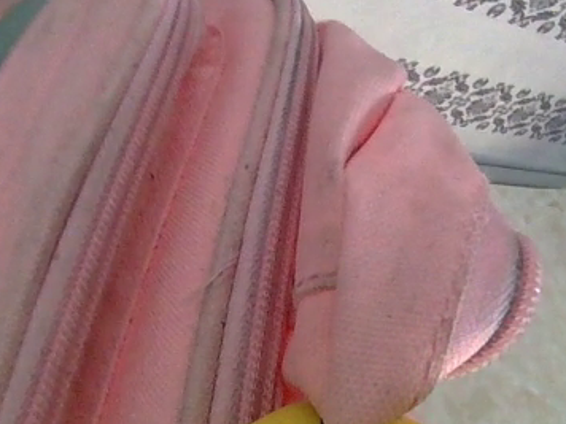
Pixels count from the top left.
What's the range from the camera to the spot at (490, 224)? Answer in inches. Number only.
3.3

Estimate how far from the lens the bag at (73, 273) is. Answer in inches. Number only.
4.5

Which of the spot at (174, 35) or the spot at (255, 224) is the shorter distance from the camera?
spot at (255, 224)

